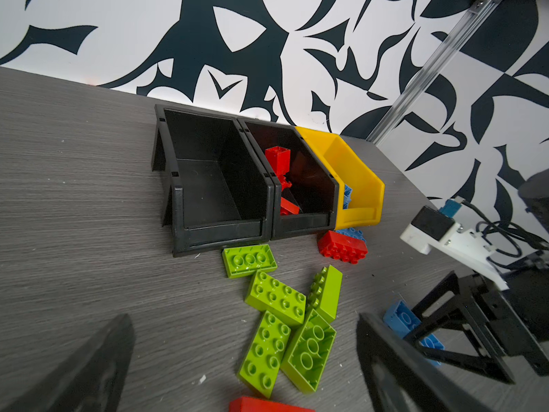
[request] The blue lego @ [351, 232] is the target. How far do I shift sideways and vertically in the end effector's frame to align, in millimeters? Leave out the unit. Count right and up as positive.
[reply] [185, -129]
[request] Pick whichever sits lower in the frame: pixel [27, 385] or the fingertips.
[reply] pixel [27, 385]
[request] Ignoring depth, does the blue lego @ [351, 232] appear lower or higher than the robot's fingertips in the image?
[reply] higher
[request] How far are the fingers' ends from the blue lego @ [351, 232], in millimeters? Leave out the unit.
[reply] 335
